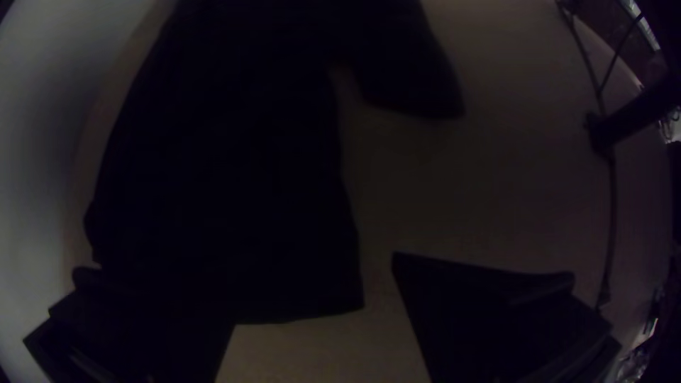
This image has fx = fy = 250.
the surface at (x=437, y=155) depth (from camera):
15.5 cm
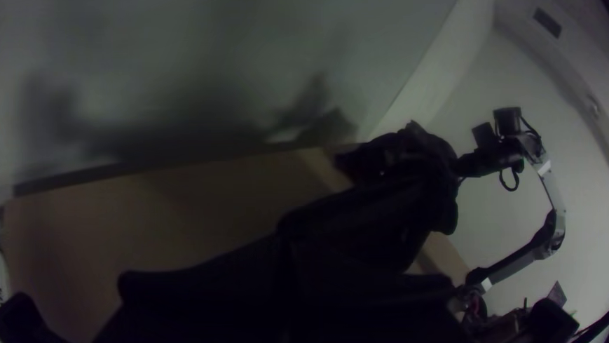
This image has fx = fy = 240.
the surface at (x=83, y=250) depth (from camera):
26.3 cm
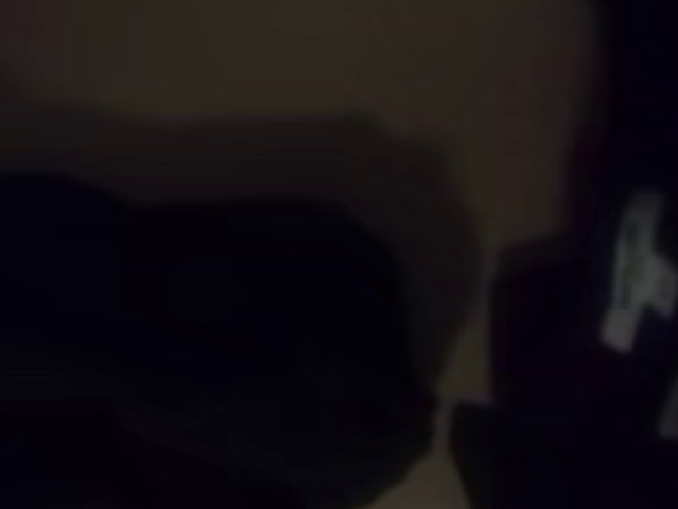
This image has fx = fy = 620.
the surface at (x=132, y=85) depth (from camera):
27.0 cm
